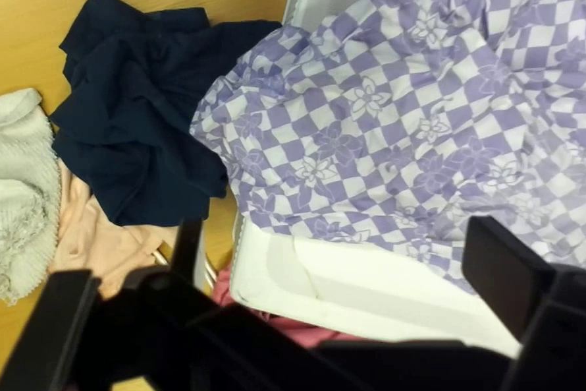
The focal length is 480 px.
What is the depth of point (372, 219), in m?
0.371
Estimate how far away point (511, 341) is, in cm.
39.8
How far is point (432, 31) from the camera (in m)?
0.313
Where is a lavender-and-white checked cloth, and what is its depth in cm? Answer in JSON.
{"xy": [466, 101], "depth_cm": 31.7}
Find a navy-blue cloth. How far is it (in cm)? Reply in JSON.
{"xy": [147, 58], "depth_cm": 47.9}
